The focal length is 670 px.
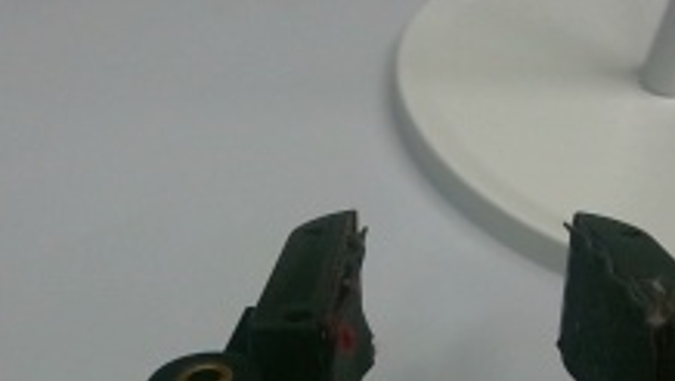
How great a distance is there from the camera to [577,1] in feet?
1.003

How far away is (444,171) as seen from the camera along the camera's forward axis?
22.4 centimetres

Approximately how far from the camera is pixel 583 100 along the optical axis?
0.251 m

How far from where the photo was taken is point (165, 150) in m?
0.245

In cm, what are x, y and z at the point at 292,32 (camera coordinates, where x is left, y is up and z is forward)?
(1.8, 6.7, 30.0)

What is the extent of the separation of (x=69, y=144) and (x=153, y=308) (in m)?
0.083

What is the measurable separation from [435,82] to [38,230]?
5.74 inches

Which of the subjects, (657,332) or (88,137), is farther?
(88,137)

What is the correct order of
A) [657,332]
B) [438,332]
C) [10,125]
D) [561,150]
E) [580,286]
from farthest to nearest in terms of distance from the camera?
[10,125], [561,150], [438,332], [580,286], [657,332]

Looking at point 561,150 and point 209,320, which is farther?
point 561,150

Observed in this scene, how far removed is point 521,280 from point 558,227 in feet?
0.065

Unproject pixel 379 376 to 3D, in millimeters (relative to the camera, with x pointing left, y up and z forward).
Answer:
(-11, -50, 177)

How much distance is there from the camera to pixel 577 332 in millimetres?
93

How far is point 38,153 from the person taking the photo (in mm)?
245

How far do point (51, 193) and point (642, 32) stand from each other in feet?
0.798

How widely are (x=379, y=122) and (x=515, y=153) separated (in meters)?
0.054

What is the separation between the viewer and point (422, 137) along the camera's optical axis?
0.232m

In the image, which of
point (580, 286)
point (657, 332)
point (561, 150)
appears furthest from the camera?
point (561, 150)

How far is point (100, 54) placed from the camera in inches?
11.34

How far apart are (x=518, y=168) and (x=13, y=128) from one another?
179 mm

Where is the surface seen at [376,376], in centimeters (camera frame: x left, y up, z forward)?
(-1.1, -5.0, 17.7)

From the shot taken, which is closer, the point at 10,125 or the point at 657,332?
the point at 657,332

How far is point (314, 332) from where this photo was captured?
2.92 inches
